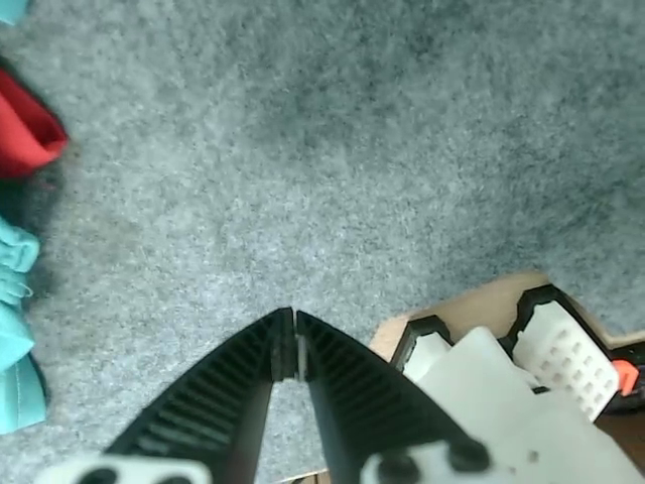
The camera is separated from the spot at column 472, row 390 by 0.172 m.
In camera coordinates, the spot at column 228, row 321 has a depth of 0.195 m.
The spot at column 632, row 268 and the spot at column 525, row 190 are 0.071 m apart.
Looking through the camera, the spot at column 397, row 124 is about 0.164 m away.
